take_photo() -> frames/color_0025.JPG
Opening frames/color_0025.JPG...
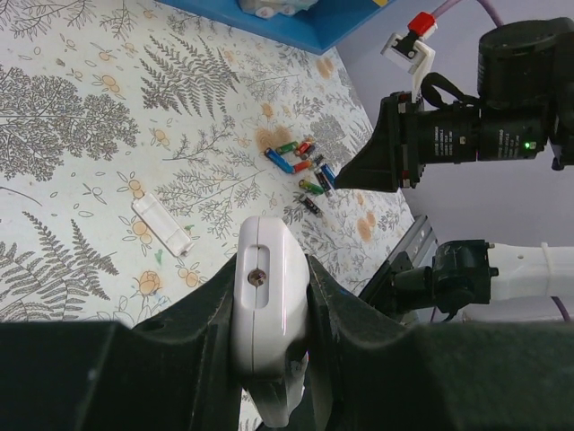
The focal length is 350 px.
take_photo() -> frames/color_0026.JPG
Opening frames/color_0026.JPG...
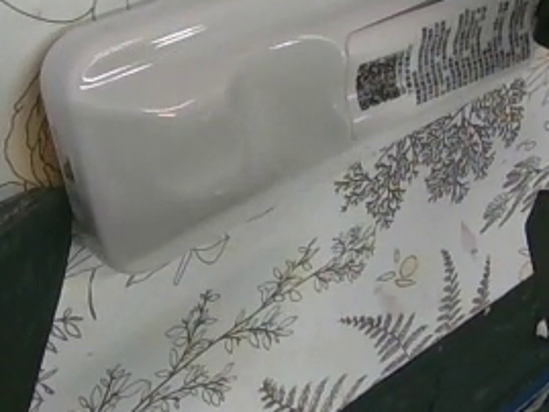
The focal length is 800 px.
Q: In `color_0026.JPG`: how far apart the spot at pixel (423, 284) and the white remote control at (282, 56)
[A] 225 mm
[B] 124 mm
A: B
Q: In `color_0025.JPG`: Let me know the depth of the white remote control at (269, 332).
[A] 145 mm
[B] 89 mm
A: B
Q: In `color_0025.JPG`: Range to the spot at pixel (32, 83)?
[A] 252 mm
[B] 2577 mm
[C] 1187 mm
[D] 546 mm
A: A
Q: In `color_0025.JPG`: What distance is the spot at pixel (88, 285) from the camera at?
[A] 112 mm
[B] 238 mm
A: B
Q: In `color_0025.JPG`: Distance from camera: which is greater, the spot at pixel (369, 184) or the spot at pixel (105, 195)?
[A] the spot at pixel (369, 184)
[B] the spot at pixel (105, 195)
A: A
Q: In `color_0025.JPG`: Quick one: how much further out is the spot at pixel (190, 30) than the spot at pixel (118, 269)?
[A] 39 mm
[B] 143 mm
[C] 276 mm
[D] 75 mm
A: B
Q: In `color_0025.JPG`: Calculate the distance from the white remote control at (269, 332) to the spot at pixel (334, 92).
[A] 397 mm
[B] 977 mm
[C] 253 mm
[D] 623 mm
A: D
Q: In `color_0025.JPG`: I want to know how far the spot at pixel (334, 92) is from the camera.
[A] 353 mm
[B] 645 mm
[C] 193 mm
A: B
